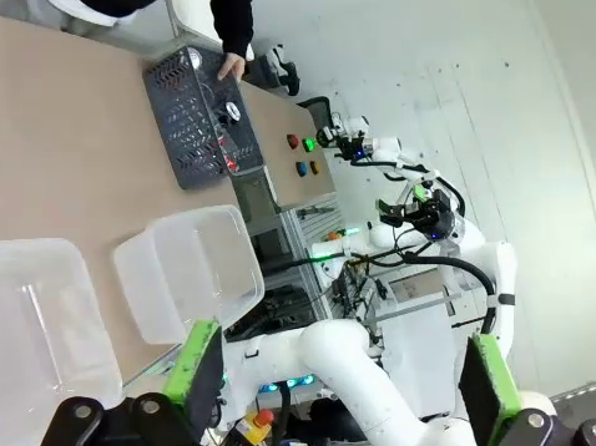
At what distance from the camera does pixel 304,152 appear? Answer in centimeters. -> 244.3cm
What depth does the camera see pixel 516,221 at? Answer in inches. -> 121.4in
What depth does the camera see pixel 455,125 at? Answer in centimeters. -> 311.3cm
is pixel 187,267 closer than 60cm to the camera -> No
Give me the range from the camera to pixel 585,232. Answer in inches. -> 116.3in
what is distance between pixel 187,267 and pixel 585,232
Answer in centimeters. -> 316.3cm
